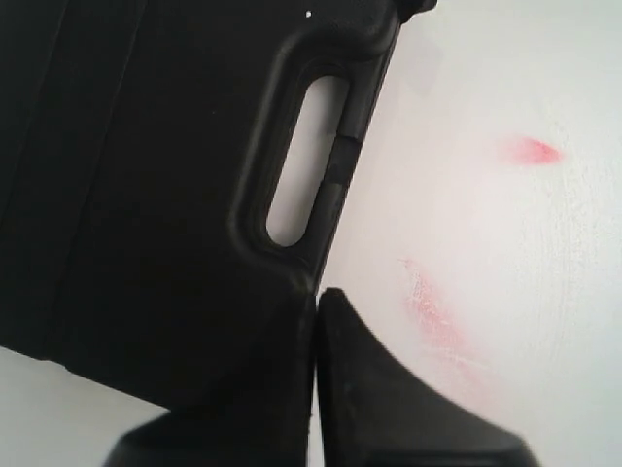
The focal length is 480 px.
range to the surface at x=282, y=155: 25 cm.
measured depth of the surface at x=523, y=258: 26 cm.
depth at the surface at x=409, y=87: 27 cm.
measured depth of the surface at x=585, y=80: 26 cm.
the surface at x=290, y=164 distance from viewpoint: 27 cm.
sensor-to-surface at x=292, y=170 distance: 27 cm.
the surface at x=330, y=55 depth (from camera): 23 cm.
